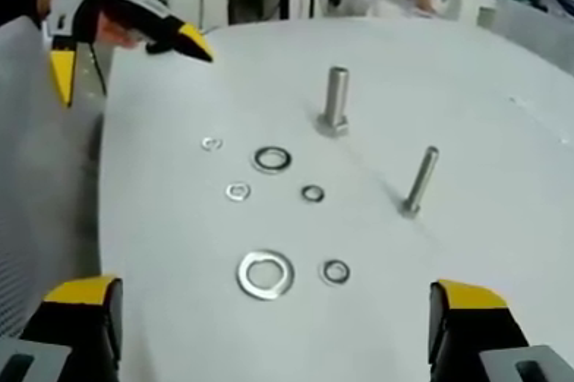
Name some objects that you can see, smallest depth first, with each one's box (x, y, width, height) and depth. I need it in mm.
1. metal washer: [319, 259, 32, 28]; 182 mm
2. metal washer: [237, 250, 57, 50]; 192 mm
3. silver metal bolt: [401, 146, 38, 72]; 213 mm
4. metal washer: [300, 184, 25, 19]; 239 mm
5. metal washer: [225, 181, 27, 21]; 244 mm
6. metal washer: [252, 146, 39, 28]; 280 mm
7. silver metal bolt: [318, 66, 30, 72]; 293 mm

